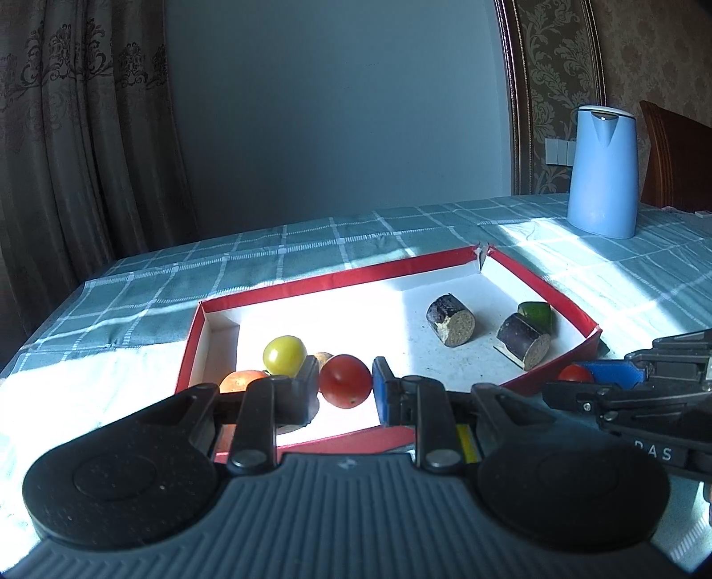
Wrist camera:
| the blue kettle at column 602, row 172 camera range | 17 in |
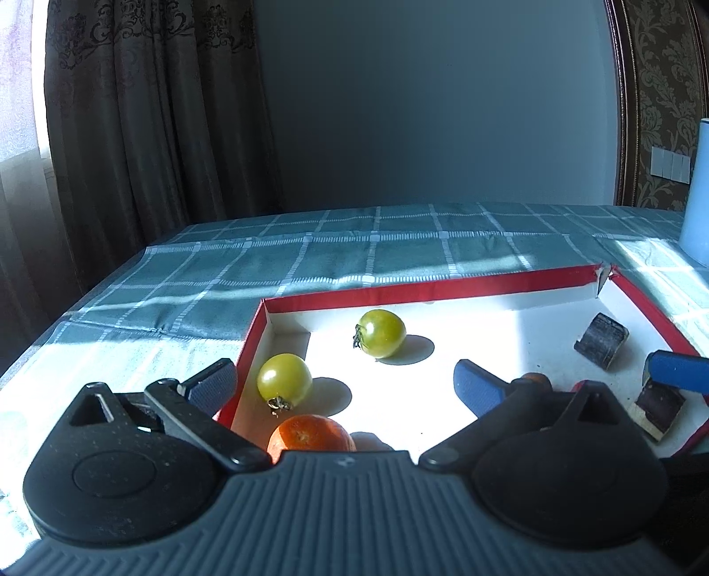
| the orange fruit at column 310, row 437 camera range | 6 in |
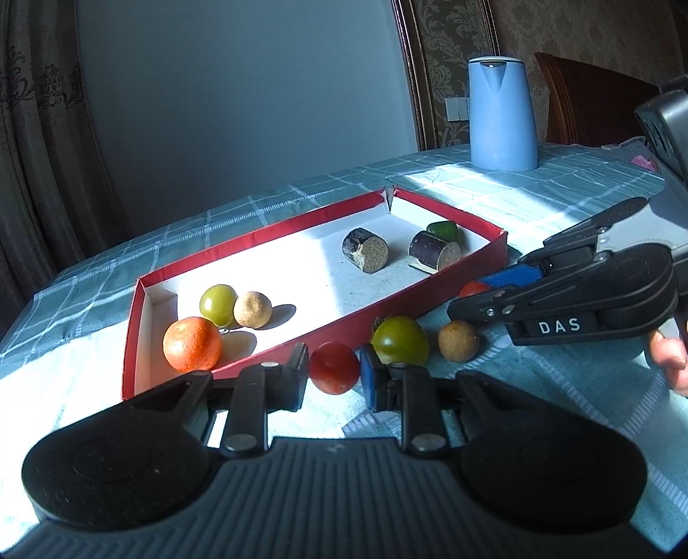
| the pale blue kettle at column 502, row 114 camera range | 20 in |
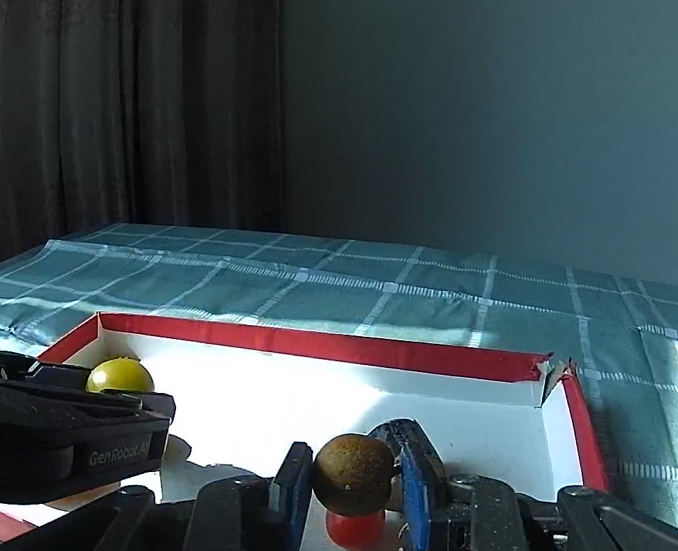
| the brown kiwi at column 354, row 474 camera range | 5 in |
